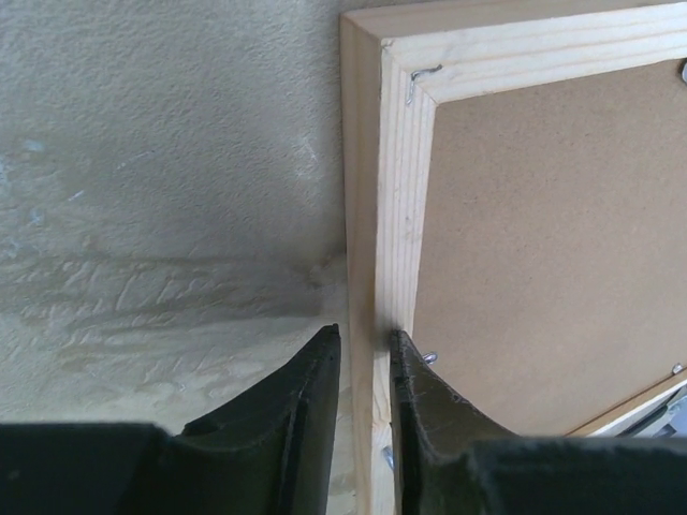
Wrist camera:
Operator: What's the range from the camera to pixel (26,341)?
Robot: 120 mm or so.
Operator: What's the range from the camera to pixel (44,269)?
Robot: 110 mm or so.
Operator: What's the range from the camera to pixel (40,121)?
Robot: 91 mm or so.
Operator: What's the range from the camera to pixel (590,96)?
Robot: 130 mm or so.
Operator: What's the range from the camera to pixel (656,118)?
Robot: 149 mm or so.
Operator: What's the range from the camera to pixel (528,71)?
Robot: 106 mm or so.
